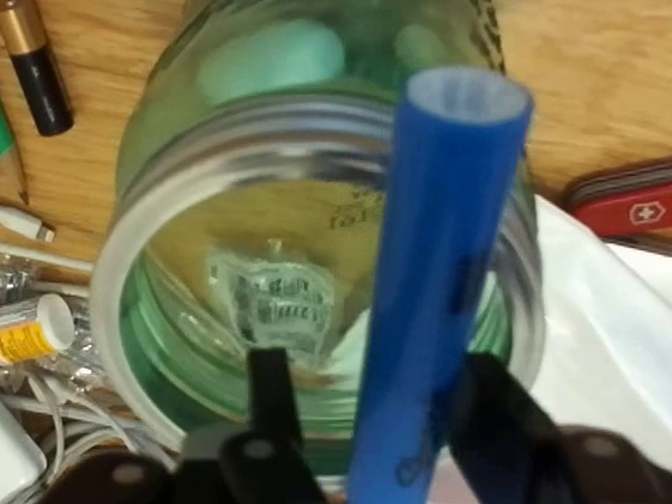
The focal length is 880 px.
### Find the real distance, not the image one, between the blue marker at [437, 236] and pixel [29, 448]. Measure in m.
~0.311 meters.

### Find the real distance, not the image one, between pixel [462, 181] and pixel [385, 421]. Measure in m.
~0.053 meters.

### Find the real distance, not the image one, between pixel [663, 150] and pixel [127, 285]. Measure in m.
~0.221 meters.

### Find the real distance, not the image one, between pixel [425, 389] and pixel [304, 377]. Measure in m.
~0.046 meters.

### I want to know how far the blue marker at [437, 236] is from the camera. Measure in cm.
~13.6 centimeters.

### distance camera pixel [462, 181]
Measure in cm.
~13.0 centimeters.

